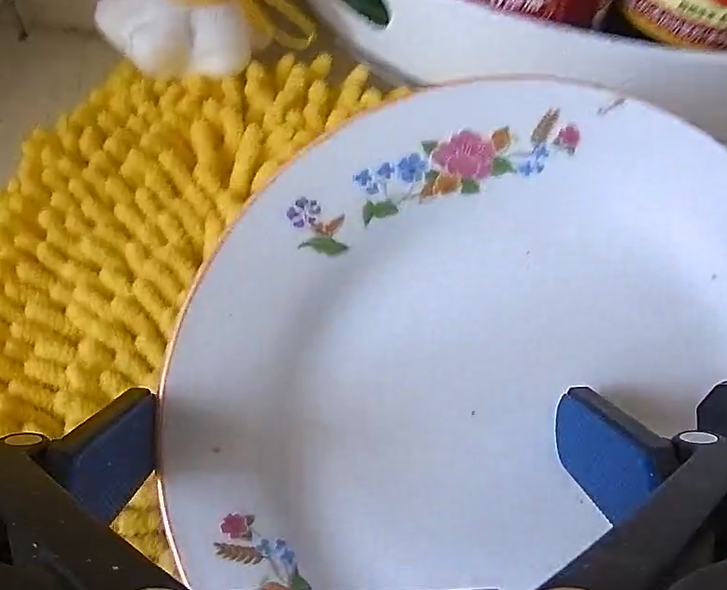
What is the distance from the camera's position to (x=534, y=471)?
0.15 meters

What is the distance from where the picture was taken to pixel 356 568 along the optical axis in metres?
0.14

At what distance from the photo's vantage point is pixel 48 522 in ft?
0.24

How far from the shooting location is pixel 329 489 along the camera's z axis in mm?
143

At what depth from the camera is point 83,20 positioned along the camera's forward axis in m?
0.30

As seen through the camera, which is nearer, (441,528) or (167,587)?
(167,587)

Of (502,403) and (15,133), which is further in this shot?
(15,133)

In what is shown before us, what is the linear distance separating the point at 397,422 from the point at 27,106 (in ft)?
0.74

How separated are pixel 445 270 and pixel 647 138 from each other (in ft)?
0.19

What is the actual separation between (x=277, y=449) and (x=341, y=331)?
0.096 feet

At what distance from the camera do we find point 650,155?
0.513ft

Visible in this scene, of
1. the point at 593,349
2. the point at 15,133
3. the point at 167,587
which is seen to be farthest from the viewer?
the point at 15,133

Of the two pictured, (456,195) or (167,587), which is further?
(456,195)

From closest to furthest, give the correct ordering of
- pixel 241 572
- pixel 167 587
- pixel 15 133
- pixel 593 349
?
pixel 167 587, pixel 241 572, pixel 593 349, pixel 15 133

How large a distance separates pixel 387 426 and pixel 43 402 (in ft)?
0.33

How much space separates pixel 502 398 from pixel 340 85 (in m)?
0.16

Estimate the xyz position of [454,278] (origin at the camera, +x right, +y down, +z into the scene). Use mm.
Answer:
(21, -4, 157)

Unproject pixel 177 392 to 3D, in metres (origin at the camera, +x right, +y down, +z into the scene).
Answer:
(-0.039, 0.021, 0.141)

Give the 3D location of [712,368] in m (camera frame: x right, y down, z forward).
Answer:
(0.084, 0.019, 0.153)

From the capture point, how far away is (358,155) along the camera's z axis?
0.16 metres

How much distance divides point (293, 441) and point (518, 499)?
1.98 inches

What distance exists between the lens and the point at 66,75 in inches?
11.20

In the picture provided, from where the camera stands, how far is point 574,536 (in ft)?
0.47
